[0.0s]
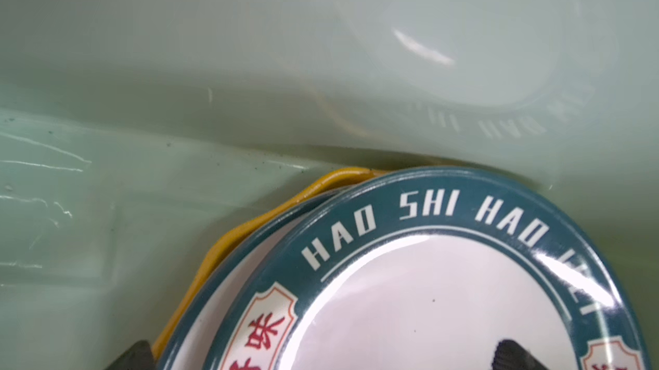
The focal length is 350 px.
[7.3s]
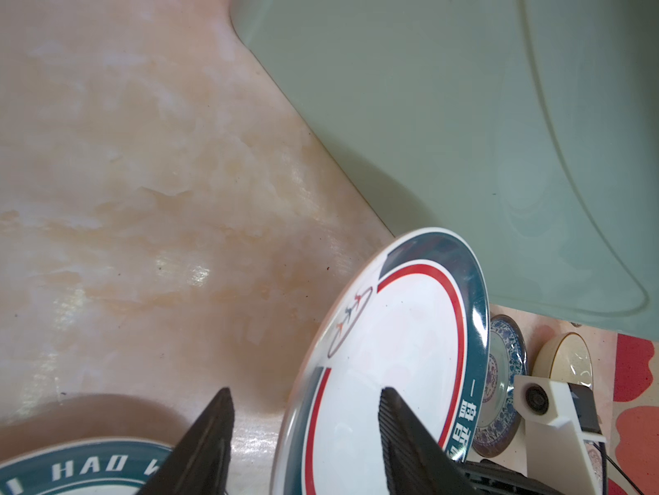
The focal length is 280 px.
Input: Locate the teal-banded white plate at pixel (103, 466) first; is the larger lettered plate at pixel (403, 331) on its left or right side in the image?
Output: right
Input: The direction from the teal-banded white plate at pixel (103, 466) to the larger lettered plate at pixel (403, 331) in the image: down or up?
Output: up
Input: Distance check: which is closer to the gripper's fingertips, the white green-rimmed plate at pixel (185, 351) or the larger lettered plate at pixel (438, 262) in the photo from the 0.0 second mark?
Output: the white green-rimmed plate
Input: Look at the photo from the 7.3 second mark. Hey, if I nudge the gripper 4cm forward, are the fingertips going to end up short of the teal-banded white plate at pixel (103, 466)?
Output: no
